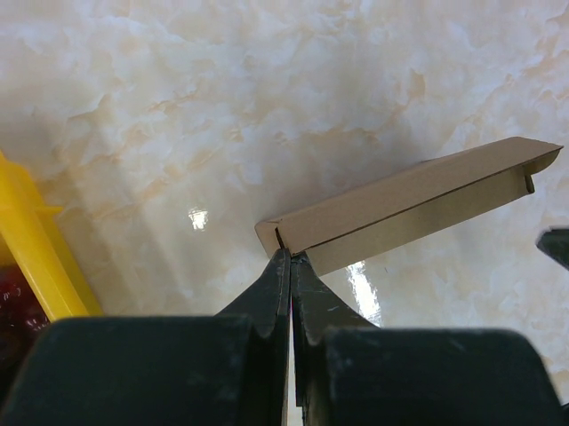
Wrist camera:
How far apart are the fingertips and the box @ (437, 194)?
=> ~66 mm
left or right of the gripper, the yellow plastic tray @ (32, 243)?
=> left
